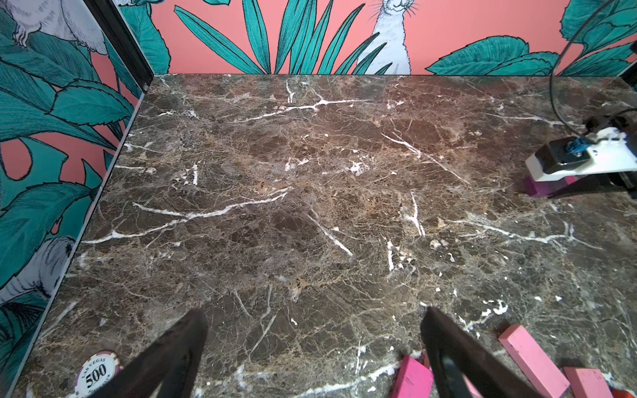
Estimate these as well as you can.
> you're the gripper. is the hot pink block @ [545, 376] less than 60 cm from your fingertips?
Yes
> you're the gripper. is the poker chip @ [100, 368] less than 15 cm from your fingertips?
No
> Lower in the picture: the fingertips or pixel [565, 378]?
Pixel [565, 378]
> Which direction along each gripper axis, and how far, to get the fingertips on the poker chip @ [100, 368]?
Left by 22.3 cm, down by 17.3 cm, forward by 6.9 cm
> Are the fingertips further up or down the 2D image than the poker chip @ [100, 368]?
Up
